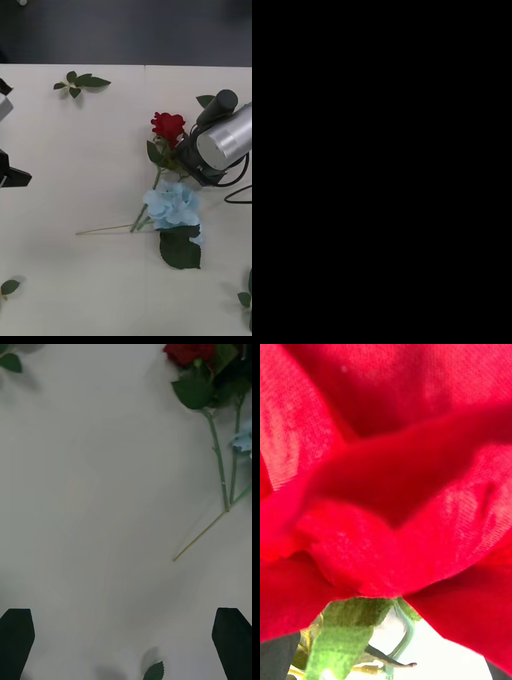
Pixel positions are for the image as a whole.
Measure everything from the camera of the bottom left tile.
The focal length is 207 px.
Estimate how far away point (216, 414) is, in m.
0.354
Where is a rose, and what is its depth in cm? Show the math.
Location: (190, 351)
Endpoints: (167, 355), (214, 355)
Apparent span = 214 − 167 = 47 px
Actual span ≈ 7.0 cm
Depth = focal length × actual span / apparent span = 207 × 7.0 / 47 = 30.8 cm
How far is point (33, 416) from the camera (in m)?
0.302
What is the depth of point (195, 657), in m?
0.346
